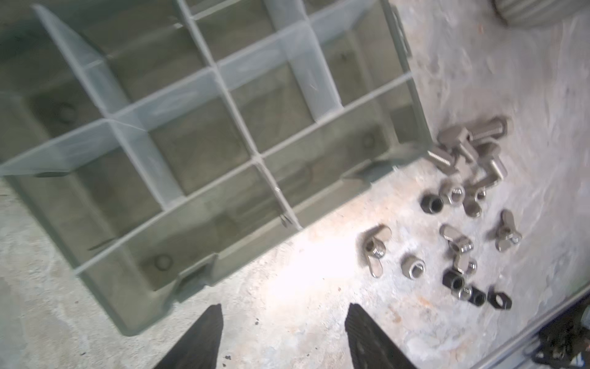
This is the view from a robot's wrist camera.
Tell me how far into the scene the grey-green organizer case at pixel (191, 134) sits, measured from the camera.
19.2 centimeters
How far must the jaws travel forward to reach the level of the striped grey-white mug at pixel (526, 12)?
23.6 centimeters
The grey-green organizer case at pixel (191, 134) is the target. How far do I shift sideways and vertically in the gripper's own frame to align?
left: 8.5 centimeters and up: 4.9 centimeters
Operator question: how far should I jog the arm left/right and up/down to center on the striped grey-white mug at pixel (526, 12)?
right: 28.0 centimeters and up: 15.6 centimeters
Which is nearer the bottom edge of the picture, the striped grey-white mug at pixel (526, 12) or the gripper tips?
the gripper tips
